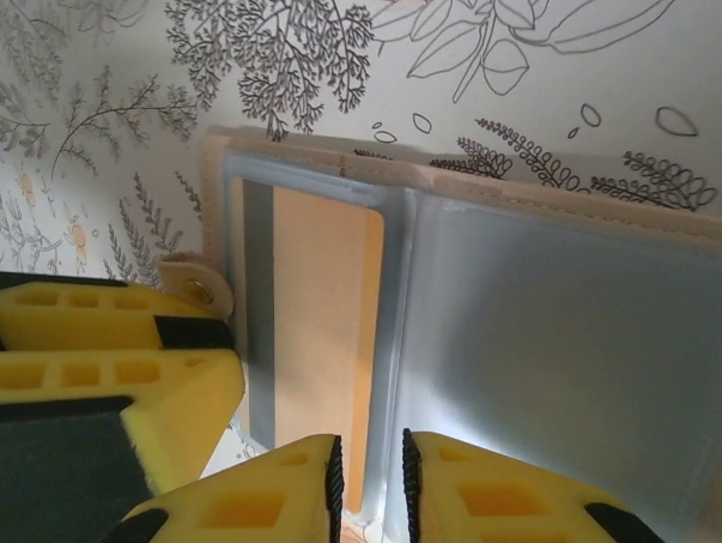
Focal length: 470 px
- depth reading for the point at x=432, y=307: 103 mm
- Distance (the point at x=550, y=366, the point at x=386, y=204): 47 mm
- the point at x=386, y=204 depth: 101 mm
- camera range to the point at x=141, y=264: 197 mm
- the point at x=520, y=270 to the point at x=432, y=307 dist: 21 mm
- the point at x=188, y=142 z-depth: 156 mm
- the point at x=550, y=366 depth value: 93 mm
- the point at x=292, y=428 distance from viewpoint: 139 mm
